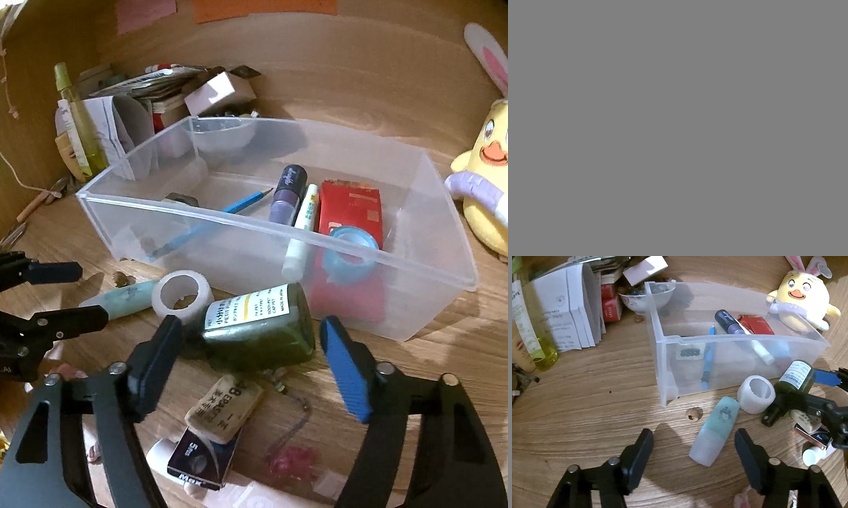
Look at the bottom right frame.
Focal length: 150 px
* **breadth of the pale teal tube at 715,430:** 1.0 inches
* **direct distance the small bowl at 635,304–the pale teal tube at 715,430:** 9.1 inches
* **depth at the pale teal tube at 715,430:** 5.0 inches
